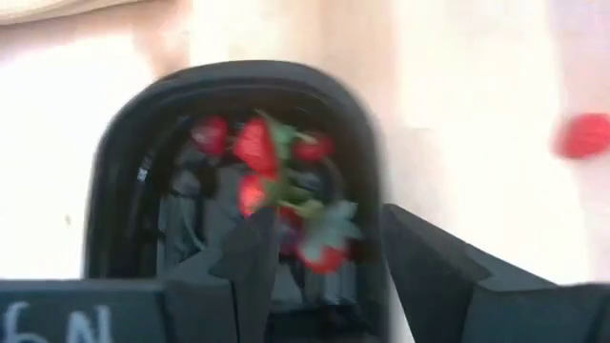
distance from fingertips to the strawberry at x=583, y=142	17 cm
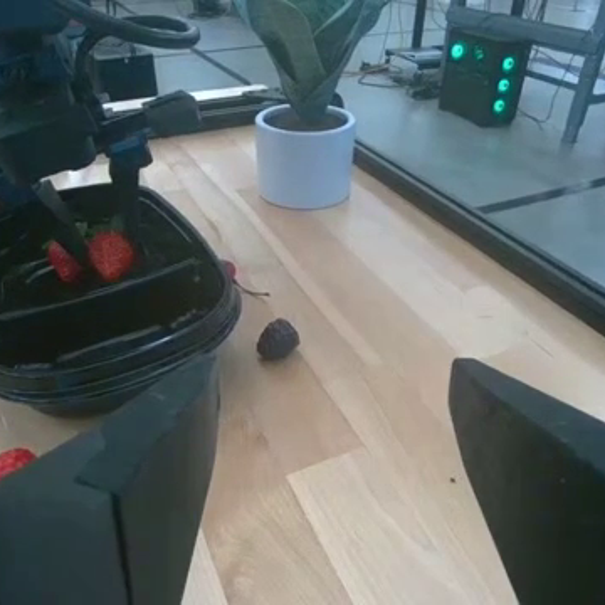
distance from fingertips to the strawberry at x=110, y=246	31 cm
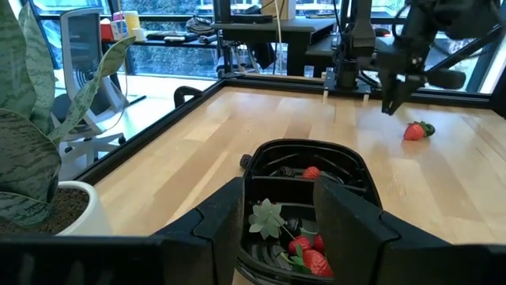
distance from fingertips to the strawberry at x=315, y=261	15 cm
